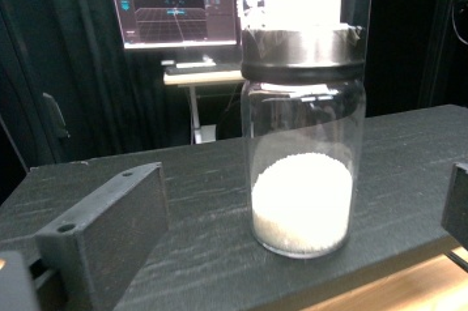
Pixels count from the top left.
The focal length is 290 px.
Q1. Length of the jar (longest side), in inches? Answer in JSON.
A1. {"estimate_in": 4.2}

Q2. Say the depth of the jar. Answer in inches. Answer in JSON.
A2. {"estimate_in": 4.6}

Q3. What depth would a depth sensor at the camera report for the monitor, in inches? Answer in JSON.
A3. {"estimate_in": 65.0}

